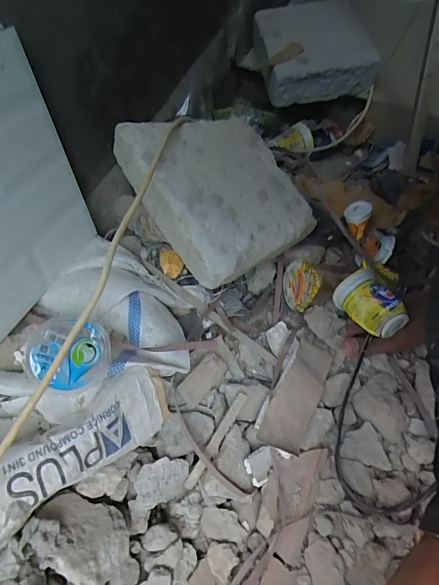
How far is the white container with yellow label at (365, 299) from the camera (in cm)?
51.8
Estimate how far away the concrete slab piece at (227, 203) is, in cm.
52.7
